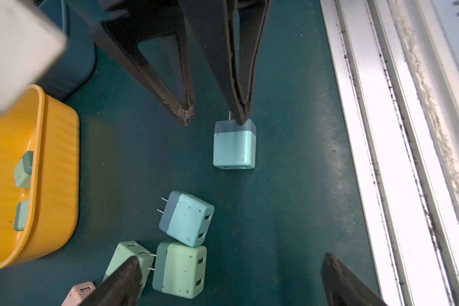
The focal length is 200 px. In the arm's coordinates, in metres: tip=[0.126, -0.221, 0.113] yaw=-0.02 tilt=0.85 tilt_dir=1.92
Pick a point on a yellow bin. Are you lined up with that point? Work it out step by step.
Yellow bin: at (38, 127)
Where the gripper would land if it went straight down: (273, 230)
Gap right in the image ≈ -0.285 m
Gap up in the image ≈ 0.115 m
Image right, in the arm's axes = (cos(yaw), sin(yaw)) = (cos(-0.02), sin(-0.02)) = (1.000, -0.020)
Image up, in the arm's axes = (-sin(yaw), cos(yaw)) = (0.020, 1.000)
Move = gap right · image right + gap up · image up = -0.285 · (1.000, -0.020) + 0.115 · (0.020, 1.000) = (-0.283, 0.121) m
Goal = tip + move = (0.126, -0.221) + (-0.283, 0.121) = (-0.157, -0.100) m
Distance to move = √((-0.283)² + 0.121²) = 0.308 m
Lined up (within 0.02 m)? 0.308 ≥ 0.02, so no
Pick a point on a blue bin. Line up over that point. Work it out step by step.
Blue bin: at (68, 73)
Where the gripper would land if it went straight down: (273, 230)
Gap right in the image ≈ -0.319 m
Gap up in the image ≈ 0.222 m
Image right, in the arm's axes = (cos(yaw), sin(yaw)) = (cos(-0.02), sin(-0.02)) = (1.000, -0.020)
Image up, in the arm's axes = (-sin(yaw), cos(yaw)) = (0.020, 1.000)
Move = gap right · image right + gap up · image up = -0.319 · (1.000, -0.020) + 0.222 · (0.020, 1.000) = (-0.315, 0.228) m
Goal = tip + move = (0.126, -0.221) + (-0.315, 0.228) = (-0.189, 0.007) m
Distance to move = √((-0.315)² + 0.228²) = 0.389 m
Lined up to begin with (within 0.02 m)? 0.389 ≥ 0.02, so no
